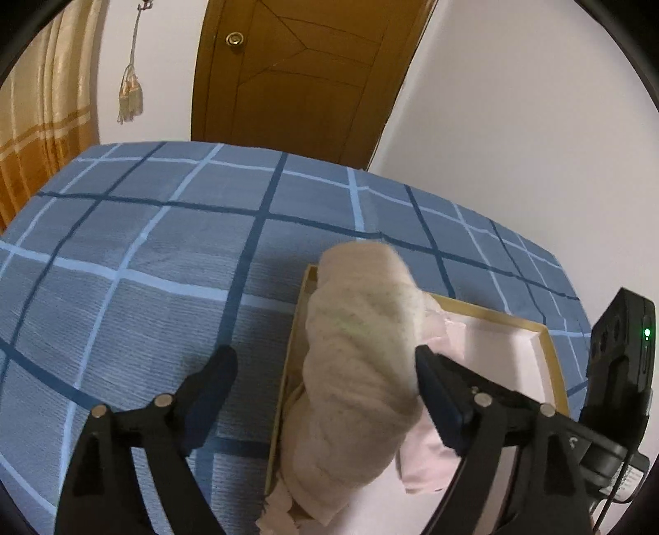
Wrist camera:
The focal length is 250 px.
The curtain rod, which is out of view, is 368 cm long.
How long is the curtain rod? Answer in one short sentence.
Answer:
The curtain rod is 368 cm long.
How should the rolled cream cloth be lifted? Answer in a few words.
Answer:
Gently, around its middle
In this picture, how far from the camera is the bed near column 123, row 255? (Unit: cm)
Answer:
17.8 cm
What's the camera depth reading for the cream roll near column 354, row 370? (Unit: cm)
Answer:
10.5 cm
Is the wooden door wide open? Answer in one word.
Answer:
No
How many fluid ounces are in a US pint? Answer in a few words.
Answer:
16 fluid ounces
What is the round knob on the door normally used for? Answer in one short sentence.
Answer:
It is used to open and close the door.
